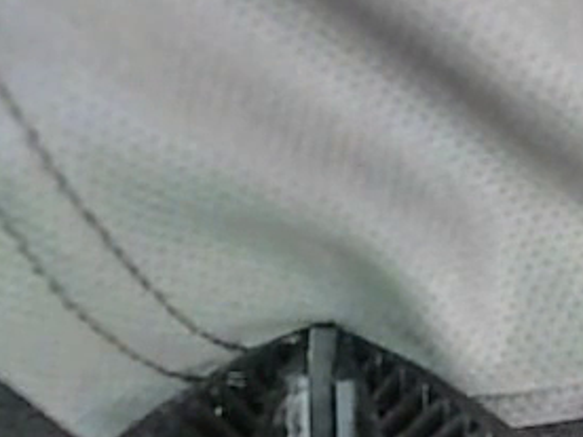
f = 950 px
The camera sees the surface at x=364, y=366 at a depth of 5.6 in.
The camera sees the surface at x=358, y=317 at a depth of 6.1 in.
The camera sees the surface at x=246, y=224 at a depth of 5.9 in.
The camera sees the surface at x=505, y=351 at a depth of 6.1 in.
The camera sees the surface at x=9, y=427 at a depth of 6.7 in.
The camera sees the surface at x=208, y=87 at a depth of 5.7 in.
